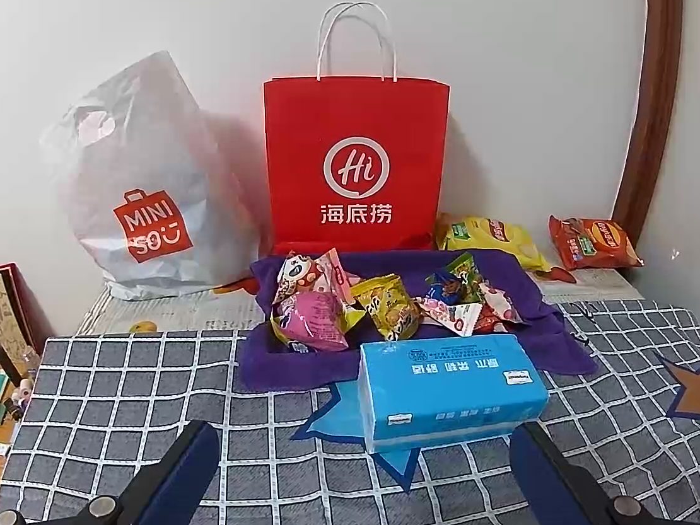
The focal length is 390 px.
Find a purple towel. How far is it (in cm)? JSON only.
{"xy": [270, 365], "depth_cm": 35.6}
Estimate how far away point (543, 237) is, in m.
0.699
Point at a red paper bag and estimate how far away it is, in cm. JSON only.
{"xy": [355, 149], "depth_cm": 45.6}
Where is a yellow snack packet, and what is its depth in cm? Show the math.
Location: (393, 311)
Endpoints: (371, 317), (409, 295)
Size in pixels = sqrt((409 - 371)^2 + (317 - 295)^2) = 44 px
Real size ≈ 4.5 cm
Distance from the camera = focal length * real size / size in pixels = 390 * 4.5 / 44 = 39.9 cm
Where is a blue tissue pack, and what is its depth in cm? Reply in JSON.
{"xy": [460, 388], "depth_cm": 30.5}
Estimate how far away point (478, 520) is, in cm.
26.5
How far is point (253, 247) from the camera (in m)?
0.522
